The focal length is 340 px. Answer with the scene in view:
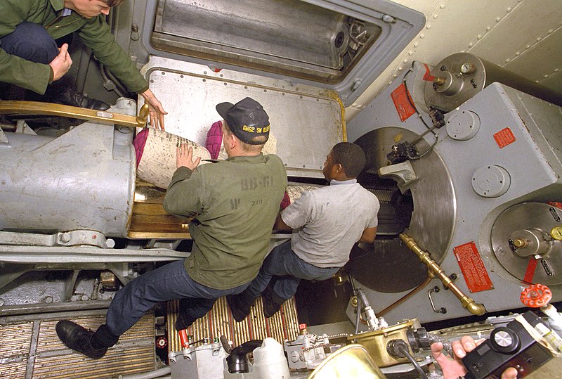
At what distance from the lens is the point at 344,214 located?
1.91 meters

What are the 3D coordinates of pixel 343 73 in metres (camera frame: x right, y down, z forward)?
(0.50, -0.93, 2.72)

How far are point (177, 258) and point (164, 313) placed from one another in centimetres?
82

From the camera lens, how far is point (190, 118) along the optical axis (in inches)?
87.7

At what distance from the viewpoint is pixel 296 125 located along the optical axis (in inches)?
101

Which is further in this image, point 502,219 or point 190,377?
point 502,219

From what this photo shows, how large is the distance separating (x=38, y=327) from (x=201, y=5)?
2.22m

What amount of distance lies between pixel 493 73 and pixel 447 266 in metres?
1.26

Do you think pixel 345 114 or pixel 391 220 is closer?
pixel 391 220

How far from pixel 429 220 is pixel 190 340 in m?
1.77

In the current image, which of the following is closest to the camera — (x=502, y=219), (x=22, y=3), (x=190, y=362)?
(x=22, y=3)

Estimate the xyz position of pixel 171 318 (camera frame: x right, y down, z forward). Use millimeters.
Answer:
(-761, 894, 2340)

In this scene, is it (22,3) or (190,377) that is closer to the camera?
(22,3)

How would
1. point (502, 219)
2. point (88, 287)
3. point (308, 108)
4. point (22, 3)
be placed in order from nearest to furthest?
point (22, 3) → point (502, 219) → point (88, 287) → point (308, 108)

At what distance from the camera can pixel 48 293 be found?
215 cm

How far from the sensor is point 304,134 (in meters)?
2.59

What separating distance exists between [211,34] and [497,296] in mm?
2368

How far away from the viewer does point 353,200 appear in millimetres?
1923

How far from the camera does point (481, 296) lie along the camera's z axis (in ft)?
6.20

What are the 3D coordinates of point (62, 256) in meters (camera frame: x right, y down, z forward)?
(-0.95, 0.29, 1.47)

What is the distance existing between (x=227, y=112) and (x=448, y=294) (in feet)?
5.55

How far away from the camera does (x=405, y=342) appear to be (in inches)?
52.5

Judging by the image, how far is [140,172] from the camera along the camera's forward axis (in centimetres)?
172
